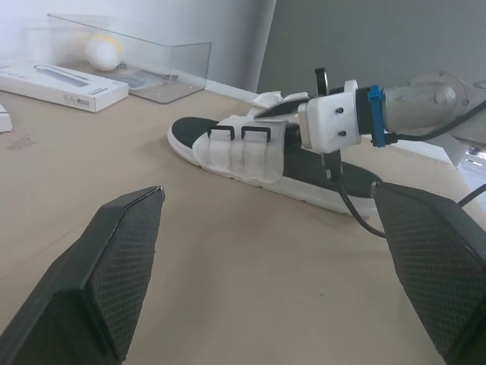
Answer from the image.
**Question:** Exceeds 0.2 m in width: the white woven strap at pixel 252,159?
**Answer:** No

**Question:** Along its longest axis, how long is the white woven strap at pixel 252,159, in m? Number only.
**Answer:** 0.100

